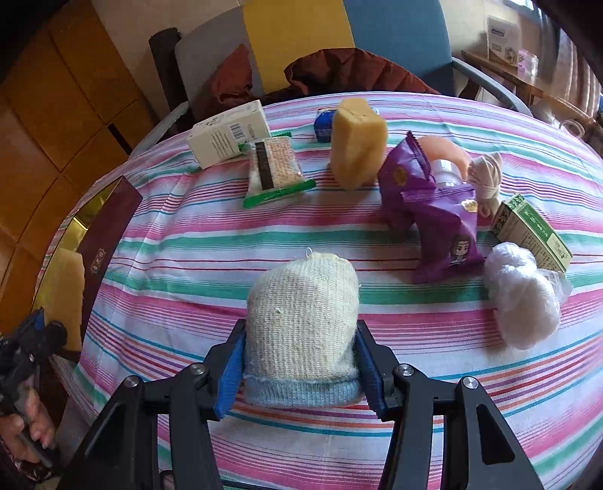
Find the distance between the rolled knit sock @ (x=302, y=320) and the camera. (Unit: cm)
about 9.1 centimetres
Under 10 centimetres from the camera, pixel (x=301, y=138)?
nope
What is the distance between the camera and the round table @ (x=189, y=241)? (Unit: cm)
about 19.9 centimetres
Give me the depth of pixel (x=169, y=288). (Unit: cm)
about 17.5 centimetres
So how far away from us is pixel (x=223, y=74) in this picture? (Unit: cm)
about 57.4 centimetres
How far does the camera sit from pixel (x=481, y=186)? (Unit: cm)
about 12.2 centimetres
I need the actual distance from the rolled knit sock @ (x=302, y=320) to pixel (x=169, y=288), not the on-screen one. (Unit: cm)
about 14.0 centimetres
